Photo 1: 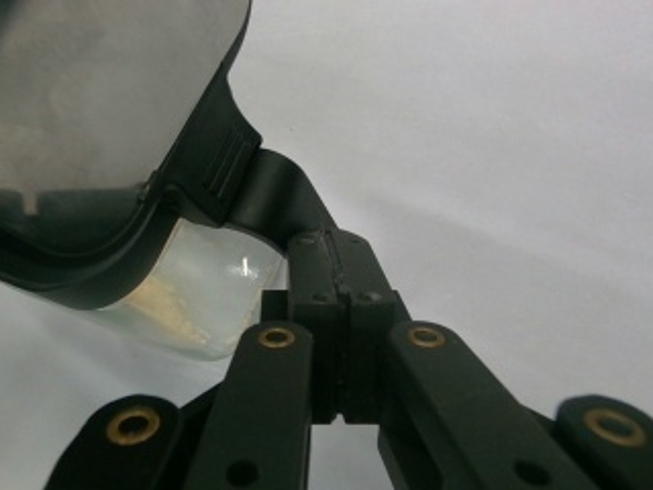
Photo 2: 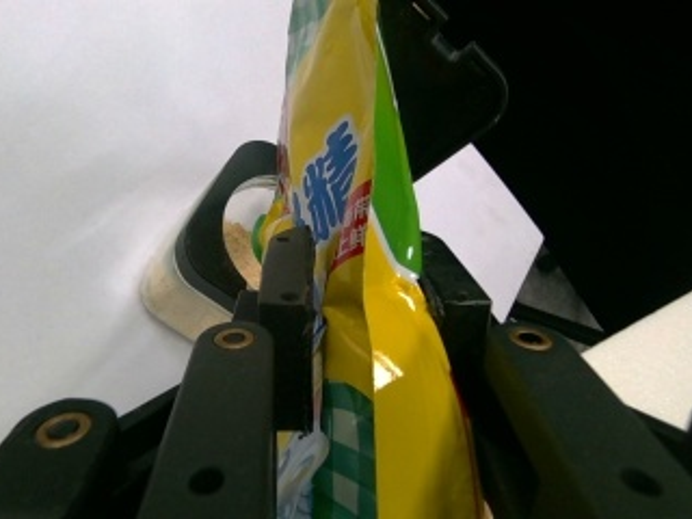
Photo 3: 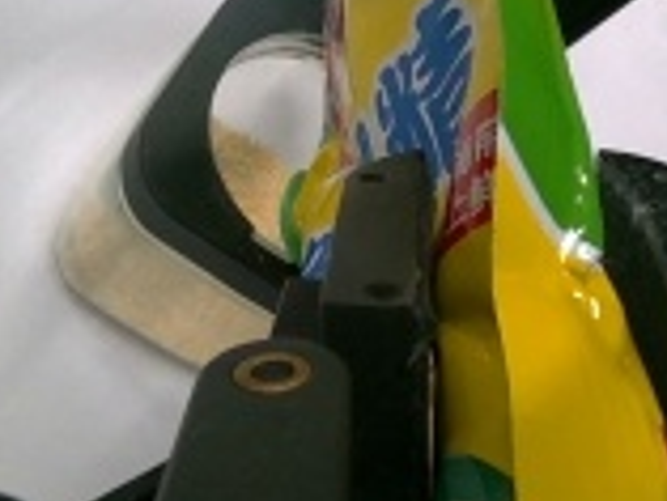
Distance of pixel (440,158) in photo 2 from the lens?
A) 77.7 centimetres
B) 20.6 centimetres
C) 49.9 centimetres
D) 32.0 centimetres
B

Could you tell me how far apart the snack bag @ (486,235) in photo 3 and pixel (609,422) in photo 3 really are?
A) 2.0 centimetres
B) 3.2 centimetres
A

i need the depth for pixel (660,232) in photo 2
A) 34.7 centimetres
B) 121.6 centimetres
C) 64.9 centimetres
B

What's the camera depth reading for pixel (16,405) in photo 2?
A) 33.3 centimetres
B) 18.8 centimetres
B

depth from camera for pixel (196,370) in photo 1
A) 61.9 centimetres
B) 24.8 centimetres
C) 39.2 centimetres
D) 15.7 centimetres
D

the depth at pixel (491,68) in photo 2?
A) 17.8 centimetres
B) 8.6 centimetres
A

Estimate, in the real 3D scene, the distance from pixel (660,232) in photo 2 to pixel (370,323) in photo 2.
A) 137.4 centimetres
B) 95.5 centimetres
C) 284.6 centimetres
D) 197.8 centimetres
A

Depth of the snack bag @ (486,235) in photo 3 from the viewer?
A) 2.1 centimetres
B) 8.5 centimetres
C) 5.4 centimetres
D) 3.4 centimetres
B

